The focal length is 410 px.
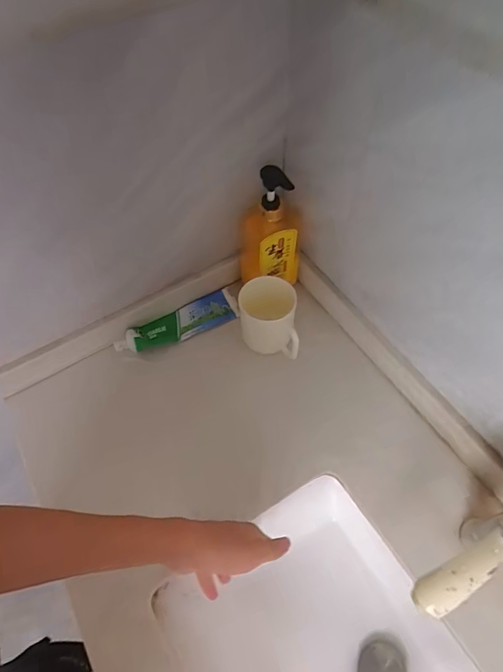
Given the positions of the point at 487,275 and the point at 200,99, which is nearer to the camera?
the point at 487,275

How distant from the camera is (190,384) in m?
0.603

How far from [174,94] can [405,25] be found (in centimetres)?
22.9

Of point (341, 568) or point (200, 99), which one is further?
point (341, 568)

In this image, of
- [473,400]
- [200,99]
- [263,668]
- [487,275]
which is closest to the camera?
[487,275]

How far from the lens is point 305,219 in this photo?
1.869ft

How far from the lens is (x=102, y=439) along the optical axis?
23.39 inches

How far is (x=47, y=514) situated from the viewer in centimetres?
32.4

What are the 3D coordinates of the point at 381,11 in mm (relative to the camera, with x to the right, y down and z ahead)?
(124, -309, 388)

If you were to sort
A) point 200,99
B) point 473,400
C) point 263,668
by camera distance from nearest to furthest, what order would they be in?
point 200,99
point 473,400
point 263,668

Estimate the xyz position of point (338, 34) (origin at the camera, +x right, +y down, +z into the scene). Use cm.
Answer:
(9.1, -31.4, 42.3)

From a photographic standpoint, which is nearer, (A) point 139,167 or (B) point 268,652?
(A) point 139,167

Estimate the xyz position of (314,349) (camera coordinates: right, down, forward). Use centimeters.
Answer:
(9.3, 2.0, 60.3)

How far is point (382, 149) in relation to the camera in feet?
1.426

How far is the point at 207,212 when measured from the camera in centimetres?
57.4

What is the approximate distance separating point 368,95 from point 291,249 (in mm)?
227

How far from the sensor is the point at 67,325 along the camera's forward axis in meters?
0.558

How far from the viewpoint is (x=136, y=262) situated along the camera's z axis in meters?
0.557

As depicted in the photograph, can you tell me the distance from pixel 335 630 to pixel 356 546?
112 millimetres

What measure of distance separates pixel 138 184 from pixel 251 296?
199 millimetres

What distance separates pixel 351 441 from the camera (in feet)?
1.881

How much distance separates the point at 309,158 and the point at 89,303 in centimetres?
34.5

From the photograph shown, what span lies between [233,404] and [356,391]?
18.1 centimetres
